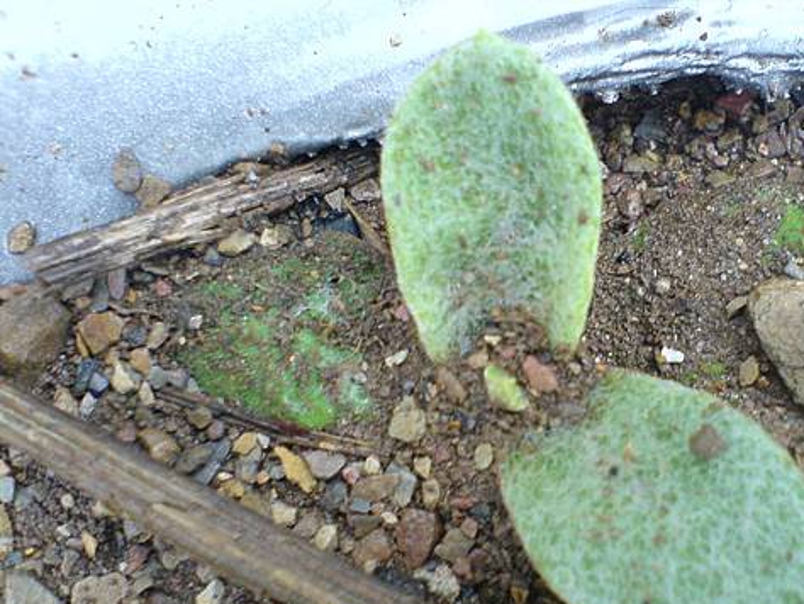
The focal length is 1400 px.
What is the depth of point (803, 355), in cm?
9.1
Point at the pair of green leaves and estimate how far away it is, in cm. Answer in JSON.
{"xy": [642, 440], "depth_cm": 8.3}
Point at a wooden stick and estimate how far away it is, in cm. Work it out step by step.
Location: (189, 219)
Edges: (26, 267), (368, 158)
Size in pixels = √((368 − 26)² + (267 − 158)²) = 359 px
Real size ≈ 2.4 cm
Distance = focal length × real size / size in pixels = 1400 × 2.4 / 359 = 9.4 cm
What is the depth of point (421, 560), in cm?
8.8
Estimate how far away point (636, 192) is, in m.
0.098
